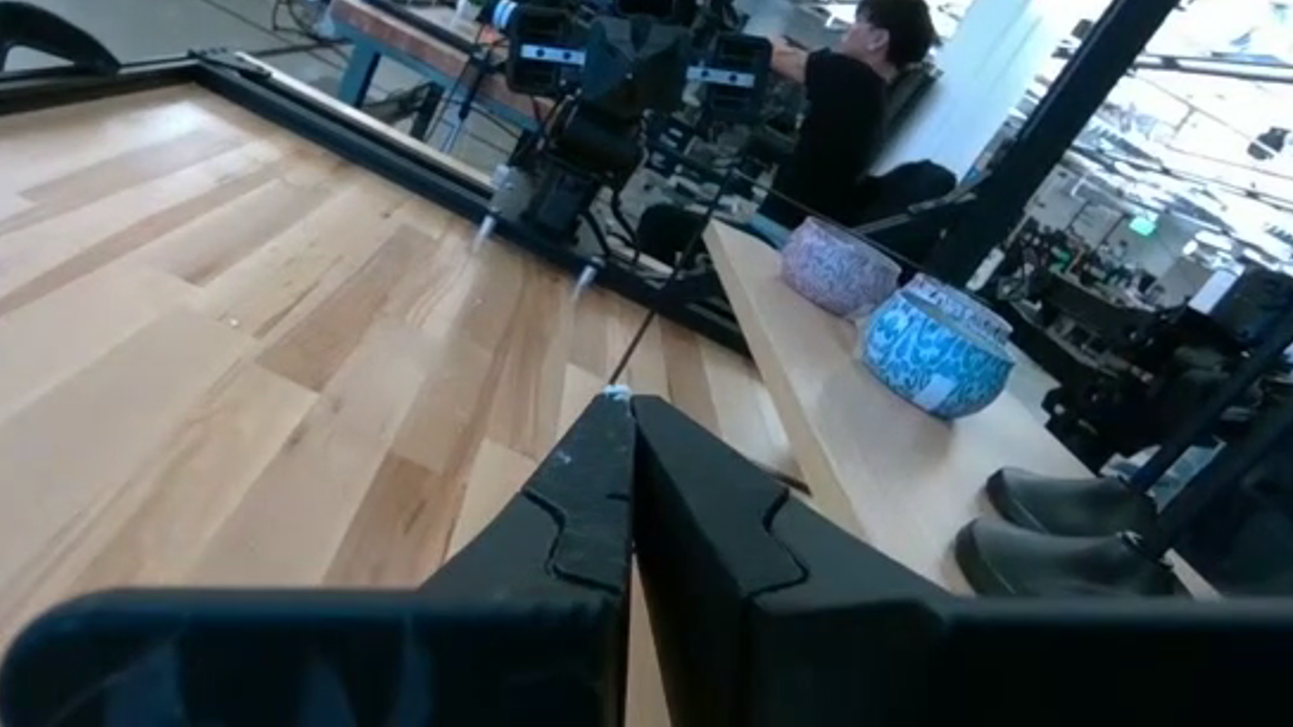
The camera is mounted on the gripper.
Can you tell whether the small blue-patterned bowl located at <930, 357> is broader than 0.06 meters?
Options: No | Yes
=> No
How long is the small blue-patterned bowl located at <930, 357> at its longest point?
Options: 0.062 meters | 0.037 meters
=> 0.062 meters
